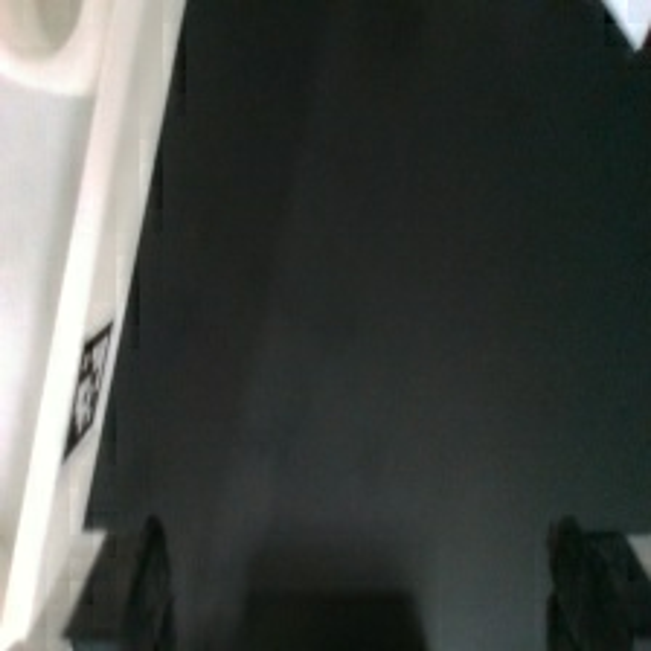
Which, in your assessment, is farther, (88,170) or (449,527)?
(449,527)

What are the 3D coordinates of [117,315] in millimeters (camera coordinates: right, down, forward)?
(-63, -1, 137)

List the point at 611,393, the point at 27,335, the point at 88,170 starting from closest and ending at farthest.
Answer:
the point at 88,170
the point at 27,335
the point at 611,393

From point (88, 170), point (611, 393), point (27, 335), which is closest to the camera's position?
point (88, 170)

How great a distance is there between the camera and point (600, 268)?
0.503 ft

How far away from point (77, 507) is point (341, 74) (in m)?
0.109

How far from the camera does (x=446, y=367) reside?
0.153m

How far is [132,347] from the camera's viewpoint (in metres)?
0.143

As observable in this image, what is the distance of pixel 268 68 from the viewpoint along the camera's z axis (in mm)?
138

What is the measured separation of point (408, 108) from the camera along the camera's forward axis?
5.61 inches

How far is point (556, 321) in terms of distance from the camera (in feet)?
0.506

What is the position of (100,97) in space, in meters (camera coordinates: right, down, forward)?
(-0.053, -0.029, 0.106)

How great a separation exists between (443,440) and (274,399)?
0.057 m

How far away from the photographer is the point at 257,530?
6.04 inches

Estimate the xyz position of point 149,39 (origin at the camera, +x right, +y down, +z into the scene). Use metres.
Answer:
(-0.047, -0.041, 0.120)

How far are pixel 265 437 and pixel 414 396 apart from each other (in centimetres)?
5.0

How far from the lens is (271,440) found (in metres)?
0.150

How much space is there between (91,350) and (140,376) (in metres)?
0.023

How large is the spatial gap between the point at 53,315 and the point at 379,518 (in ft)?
0.354

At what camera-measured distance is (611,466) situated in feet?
0.531

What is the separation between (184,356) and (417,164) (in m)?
0.081
